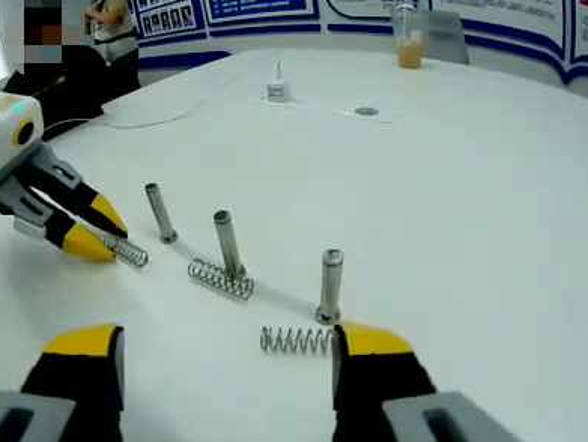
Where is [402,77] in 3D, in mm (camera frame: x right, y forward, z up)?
(276, 679, 331)

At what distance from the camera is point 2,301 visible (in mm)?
198

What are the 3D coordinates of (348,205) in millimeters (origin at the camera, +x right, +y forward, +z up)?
(53, 304, 14)

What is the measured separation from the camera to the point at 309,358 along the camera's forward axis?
0.184 m

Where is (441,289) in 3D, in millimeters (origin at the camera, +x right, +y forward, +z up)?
(112, 217, -53)

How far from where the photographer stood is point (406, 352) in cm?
8.1

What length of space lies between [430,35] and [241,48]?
1799 mm

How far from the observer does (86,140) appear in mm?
508

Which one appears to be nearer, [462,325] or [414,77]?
[462,325]

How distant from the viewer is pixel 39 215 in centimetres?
20.3

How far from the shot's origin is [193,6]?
2461 mm

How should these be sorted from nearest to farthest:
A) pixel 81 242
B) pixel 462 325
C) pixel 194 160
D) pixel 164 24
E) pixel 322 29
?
pixel 462 325 → pixel 81 242 → pixel 194 160 → pixel 322 29 → pixel 164 24

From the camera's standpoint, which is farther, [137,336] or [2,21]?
[2,21]

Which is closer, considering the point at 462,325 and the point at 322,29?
the point at 462,325

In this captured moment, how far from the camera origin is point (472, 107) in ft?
1.659

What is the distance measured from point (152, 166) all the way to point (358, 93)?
1.355 feet

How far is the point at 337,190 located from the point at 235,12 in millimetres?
2728

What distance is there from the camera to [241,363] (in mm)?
182

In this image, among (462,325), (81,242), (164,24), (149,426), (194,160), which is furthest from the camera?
(164,24)

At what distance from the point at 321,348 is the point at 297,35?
2.547 meters

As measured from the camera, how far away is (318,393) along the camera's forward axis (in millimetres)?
166

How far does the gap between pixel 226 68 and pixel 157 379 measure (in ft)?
3.077

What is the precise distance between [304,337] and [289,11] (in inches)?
100.22
